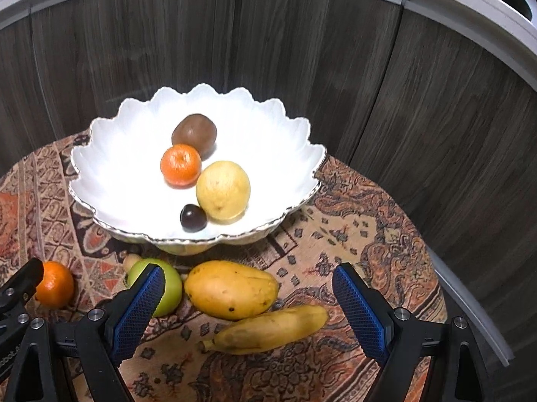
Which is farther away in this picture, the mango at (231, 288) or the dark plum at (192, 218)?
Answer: Of the two, the mango at (231, 288) and the dark plum at (192, 218), the farther is the dark plum.
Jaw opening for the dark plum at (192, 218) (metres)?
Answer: The width of the dark plum at (192, 218) is 0.025 metres.
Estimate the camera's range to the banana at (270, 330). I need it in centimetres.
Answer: Looking through the camera, the banana at (270, 330) is about 14.7 centimetres away.
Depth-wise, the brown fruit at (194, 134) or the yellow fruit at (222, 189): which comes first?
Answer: Measured from the camera, the closer of the brown fruit at (194, 134) and the yellow fruit at (222, 189) is the yellow fruit.
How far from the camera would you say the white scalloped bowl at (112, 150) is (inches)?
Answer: From the lens, the white scalloped bowl at (112, 150) is about 10.3 inches away.
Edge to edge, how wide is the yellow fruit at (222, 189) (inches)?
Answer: The true width of the yellow fruit at (222, 189) is 2.0 inches.
